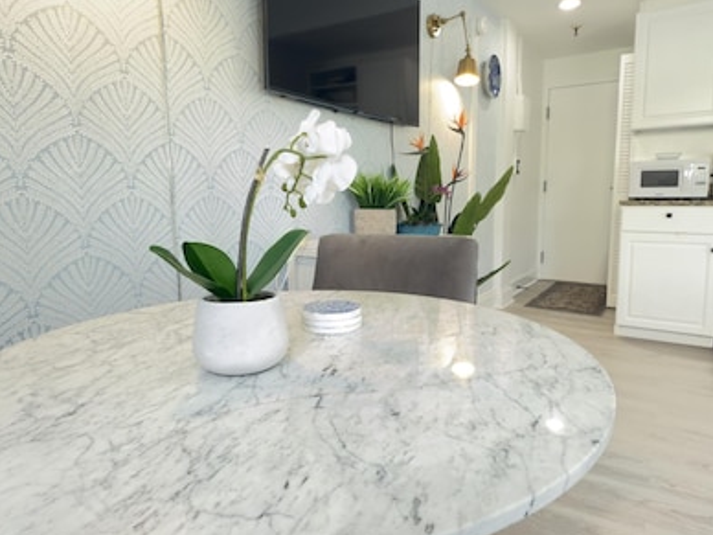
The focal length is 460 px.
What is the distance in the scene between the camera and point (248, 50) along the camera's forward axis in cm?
166

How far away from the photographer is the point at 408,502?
0.38 meters

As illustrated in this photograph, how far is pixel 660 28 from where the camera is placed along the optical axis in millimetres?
2971

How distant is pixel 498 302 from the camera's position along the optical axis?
383 centimetres

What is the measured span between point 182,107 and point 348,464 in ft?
4.48

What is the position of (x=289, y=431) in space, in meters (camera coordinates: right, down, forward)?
(-0.07, 0.18, 0.50)

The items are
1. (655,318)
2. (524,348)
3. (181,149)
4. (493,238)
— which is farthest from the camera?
(493,238)

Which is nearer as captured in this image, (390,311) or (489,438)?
(489,438)

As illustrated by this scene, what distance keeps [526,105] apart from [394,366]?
4.31 meters

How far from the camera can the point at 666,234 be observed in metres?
2.90

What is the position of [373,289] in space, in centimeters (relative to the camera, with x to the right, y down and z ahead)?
(5, 6, 138)

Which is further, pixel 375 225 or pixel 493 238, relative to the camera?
pixel 493 238

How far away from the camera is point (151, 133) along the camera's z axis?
1.40 metres

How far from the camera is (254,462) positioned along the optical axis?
444mm

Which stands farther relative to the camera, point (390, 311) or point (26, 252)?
point (26, 252)

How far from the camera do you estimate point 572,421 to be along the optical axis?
0.50 m

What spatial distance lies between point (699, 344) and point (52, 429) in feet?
11.4

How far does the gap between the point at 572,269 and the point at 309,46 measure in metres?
4.18

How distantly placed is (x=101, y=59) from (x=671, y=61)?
339 centimetres

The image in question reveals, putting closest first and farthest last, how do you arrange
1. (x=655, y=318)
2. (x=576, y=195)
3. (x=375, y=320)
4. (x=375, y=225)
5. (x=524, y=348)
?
(x=524, y=348) < (x=375, y=320) < (x=375, y=225) < (x=655, y=318) < (x=576, y=195)

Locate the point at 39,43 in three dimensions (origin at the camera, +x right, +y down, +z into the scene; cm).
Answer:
(-80, -57, 114)

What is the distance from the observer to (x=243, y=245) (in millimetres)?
638

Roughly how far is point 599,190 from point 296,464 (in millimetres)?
5074
